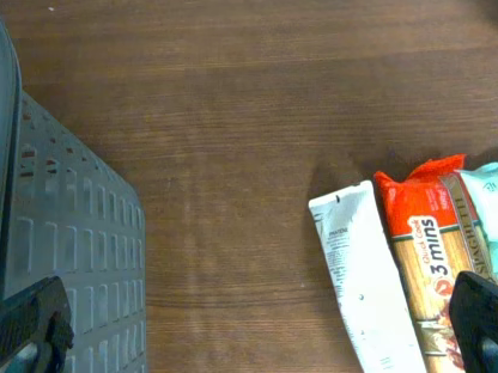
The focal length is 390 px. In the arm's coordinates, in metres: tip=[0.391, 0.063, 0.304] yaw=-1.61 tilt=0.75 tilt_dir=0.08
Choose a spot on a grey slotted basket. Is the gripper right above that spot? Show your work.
Grey slotted basket: pixel (10, 211)
Spot straight below the gripper: (293, 279)
Error right in the picture: about -0.100 m
Error up in the picture: about 0.027 m
Picture right, in the arm's axes = (cos(yaw), sin(yaw)) = (cos(-1.61), sin(-1.61)) = (-0.039, -0.999)
Picture up, in the arm's axes = (-sin(yaw), cos(yaw)) = (0.999, -0.039)
Move = error right * picture right + error up * picture up = -0.100 * (-0.039, -0.999) + 0.027 * (0.999, -0.039) = (0.031, 0.099) m
Goal = tip + move = (0.391, 0.063) + (0.031, 0.099) = (0.422, 0.162) m
Distance to move = sqrt(0.031^2 + 0.099^2) = 0.104 m
Lined up (within 0.02 m)? 0.104 >= 0.02, so no
